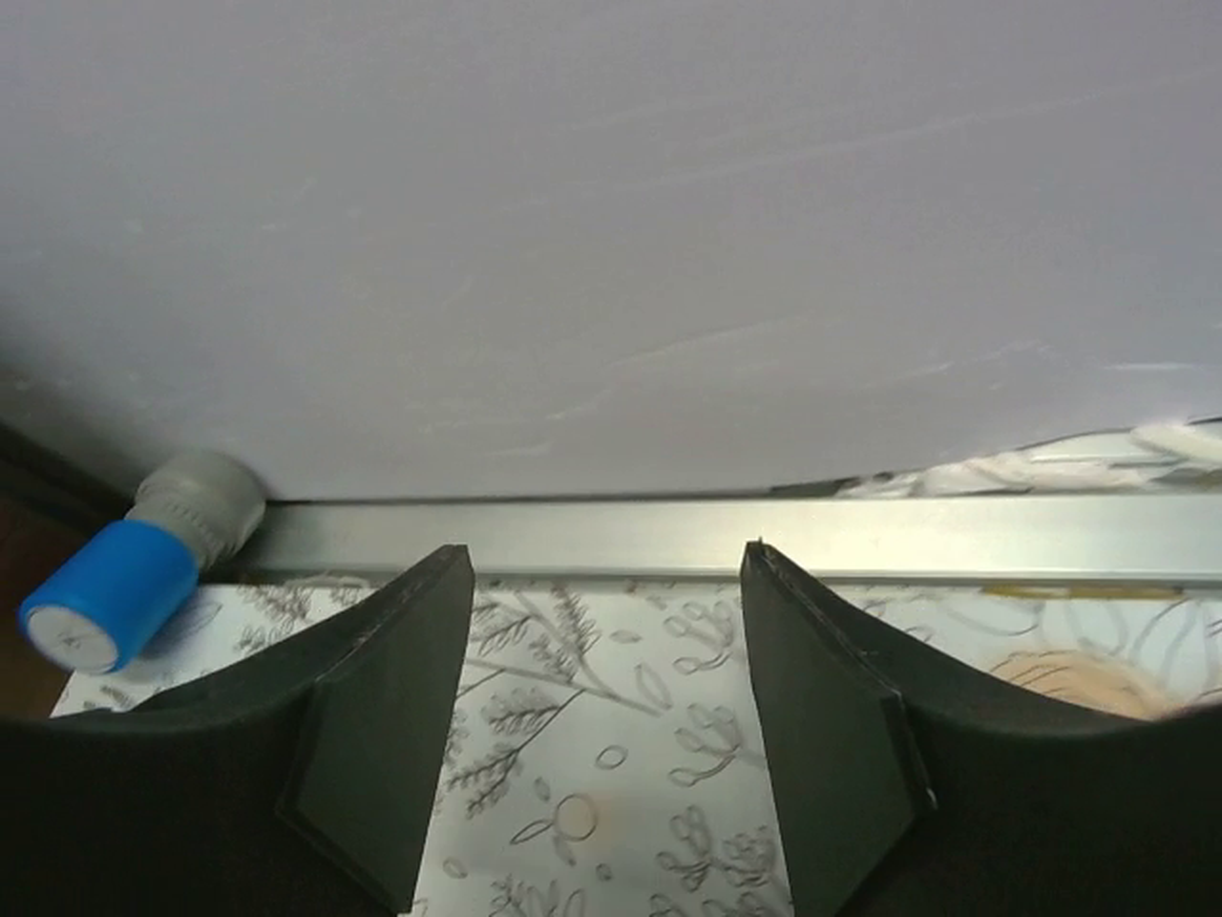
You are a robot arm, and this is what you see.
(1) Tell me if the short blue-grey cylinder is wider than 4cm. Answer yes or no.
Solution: No.
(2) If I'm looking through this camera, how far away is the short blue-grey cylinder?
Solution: ~18.7cm.
